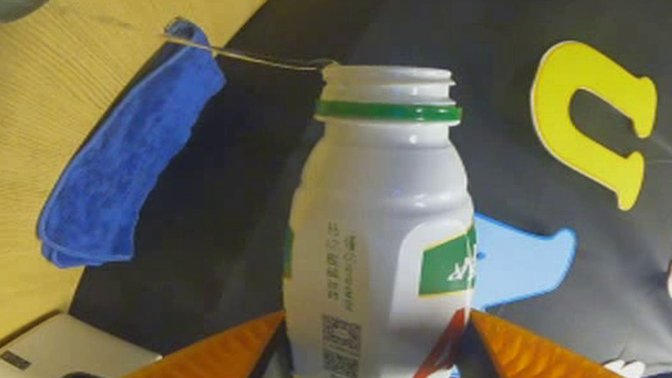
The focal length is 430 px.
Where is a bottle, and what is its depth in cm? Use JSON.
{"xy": [383, 236], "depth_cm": 10.1}
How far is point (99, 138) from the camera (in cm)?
31.5
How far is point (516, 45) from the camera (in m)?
0.590
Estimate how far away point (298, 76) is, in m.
0.536
